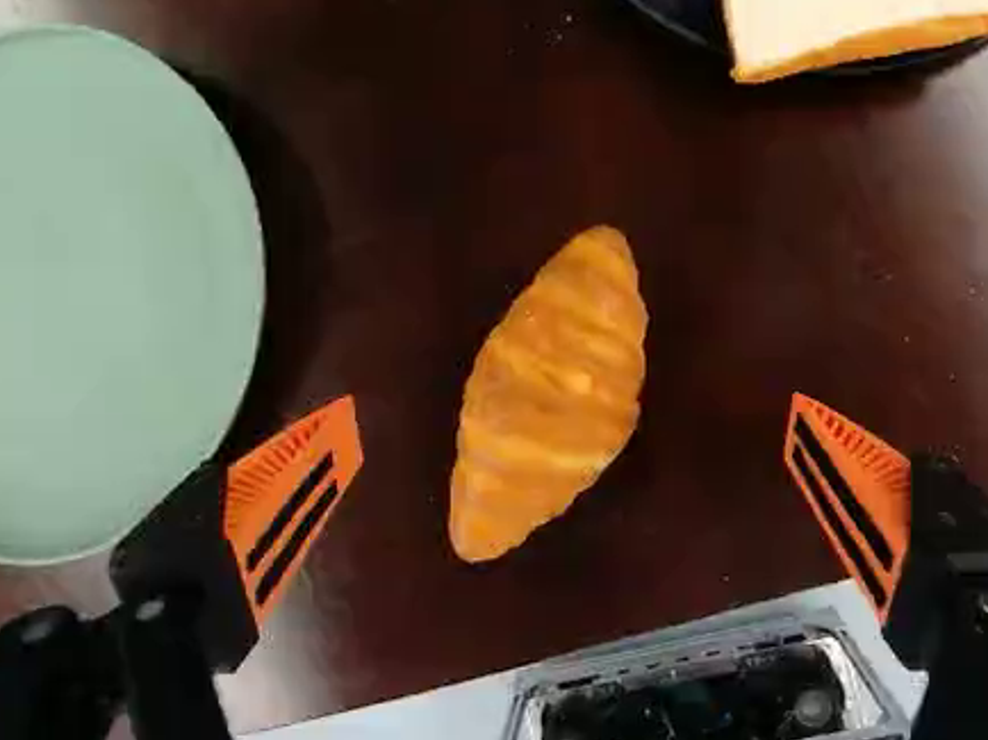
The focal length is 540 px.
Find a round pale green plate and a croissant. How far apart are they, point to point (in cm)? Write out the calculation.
Round pale green plate: pixel (42, 272), depth: about 26.4 cm
Croissant: pixel (549, 413), depth: about 19.6 cm
Gap across the image: about 25.9 cm
Depth gap = 26.4 - 19.6 = 6.8 cm
Straight-line distance = sqrt(gap across the image^2 + depth gap^2) = sqrt(25.9^2 + 6.8^2) = 26.8 cm
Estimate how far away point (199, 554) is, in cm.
10.9
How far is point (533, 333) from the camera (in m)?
0.204
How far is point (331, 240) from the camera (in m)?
0.256
